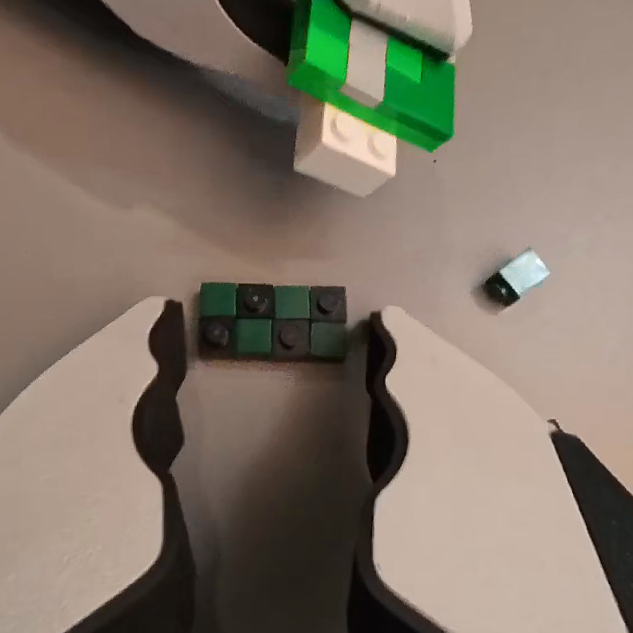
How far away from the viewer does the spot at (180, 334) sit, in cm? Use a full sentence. Relative to the camera, the spot at (180, 334) sits at a depth of 12.4 centimetres.
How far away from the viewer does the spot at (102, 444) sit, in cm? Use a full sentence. Relative to the camera, the spot at (102, 444) sits at a depth of 8.6 centimetres.
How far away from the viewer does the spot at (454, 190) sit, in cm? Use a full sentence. Relative to the camera, the spot at (454, 190) sits at a depth of 15.9 centimetres.
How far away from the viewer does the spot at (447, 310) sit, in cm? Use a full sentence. Relative to the camera, the spot at (447, 310) sits at a depth of 15.2 centimetres.
